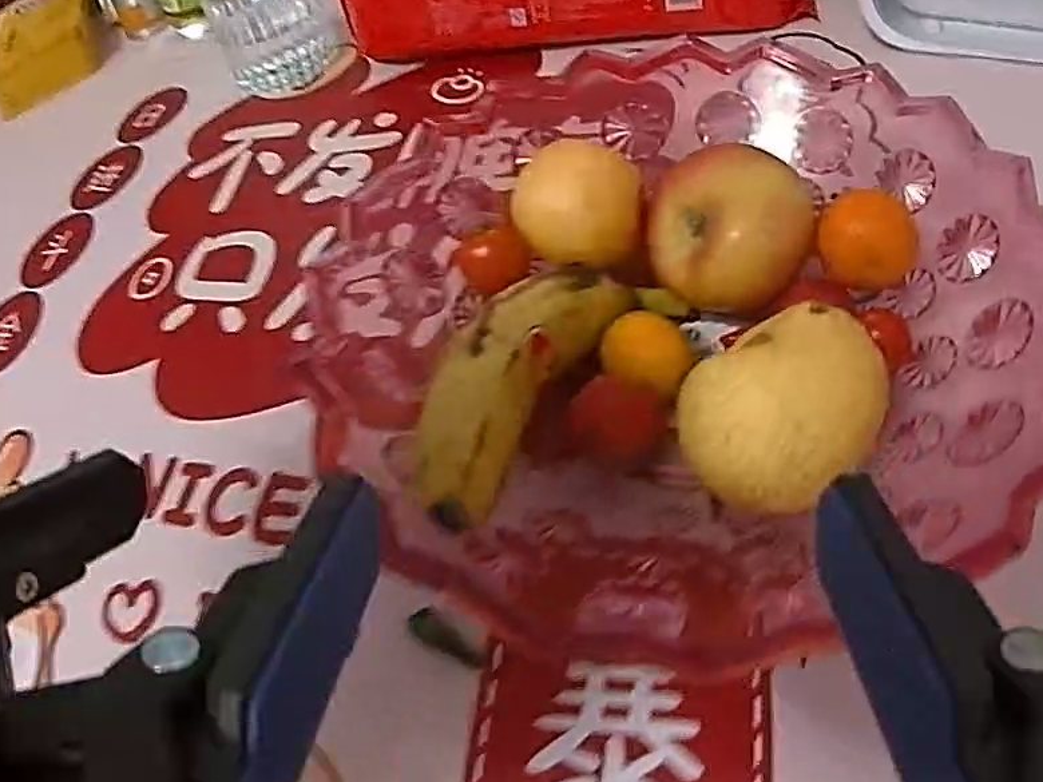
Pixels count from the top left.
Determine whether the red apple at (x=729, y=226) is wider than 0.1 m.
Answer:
No
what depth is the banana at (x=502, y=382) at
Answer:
0.25 m
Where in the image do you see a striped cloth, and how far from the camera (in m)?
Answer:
I don't see the striped cloth anywhere in the frame.
